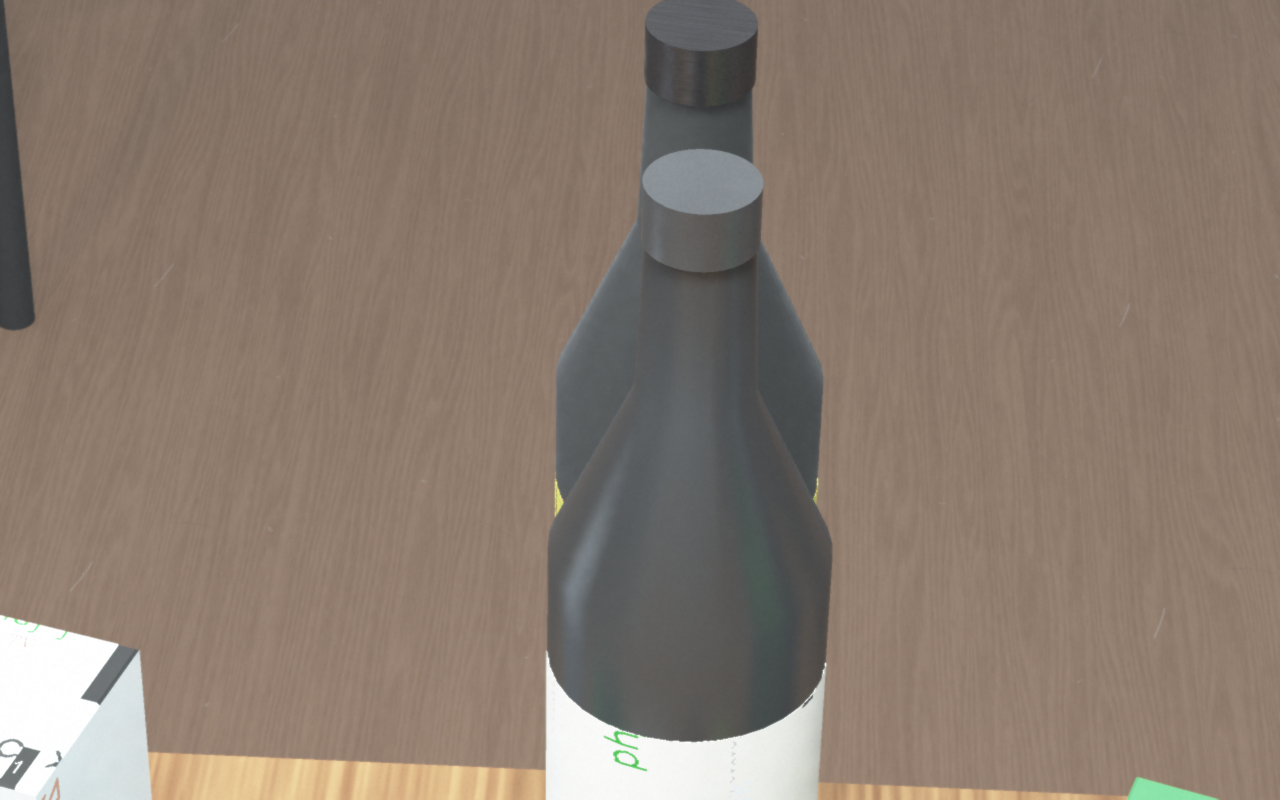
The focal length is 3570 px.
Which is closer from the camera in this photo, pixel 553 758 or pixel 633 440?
pixel 633 440

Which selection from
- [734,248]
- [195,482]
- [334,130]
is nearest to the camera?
[734,248]

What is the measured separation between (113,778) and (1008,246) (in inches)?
68.93

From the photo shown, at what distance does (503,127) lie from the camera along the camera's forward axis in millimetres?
2816

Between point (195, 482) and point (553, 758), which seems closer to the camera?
point (553, 758)

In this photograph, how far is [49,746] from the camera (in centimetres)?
97.3

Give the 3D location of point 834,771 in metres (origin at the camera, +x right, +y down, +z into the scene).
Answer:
(0.121, 0.230, 2.214)

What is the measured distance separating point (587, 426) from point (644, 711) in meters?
0.095

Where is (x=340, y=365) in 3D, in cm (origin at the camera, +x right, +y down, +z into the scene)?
(-21.4, -2.5, 255.2)

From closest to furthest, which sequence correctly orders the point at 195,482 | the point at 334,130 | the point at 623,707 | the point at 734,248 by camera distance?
the point at 734,248 < the point at 623,707 < the point at 195,482 < the point at 334,130

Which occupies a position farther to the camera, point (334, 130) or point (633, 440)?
point (334, 130)

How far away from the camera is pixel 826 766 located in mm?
2217

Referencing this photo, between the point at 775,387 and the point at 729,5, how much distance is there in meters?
0.109

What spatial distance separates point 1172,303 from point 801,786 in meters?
1.706

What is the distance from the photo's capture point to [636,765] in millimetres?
950

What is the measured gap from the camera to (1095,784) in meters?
2.209

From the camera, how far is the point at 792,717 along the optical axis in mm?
953

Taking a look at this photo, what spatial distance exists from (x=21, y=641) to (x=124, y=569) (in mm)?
1363

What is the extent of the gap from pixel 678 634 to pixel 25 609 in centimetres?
146.5

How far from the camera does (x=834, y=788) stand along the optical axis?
3.775 ft

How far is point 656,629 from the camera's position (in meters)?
0.921

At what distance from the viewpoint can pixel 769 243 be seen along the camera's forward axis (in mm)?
2690

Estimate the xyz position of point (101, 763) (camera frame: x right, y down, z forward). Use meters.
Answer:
(-0.150, 0.102, 0.998)
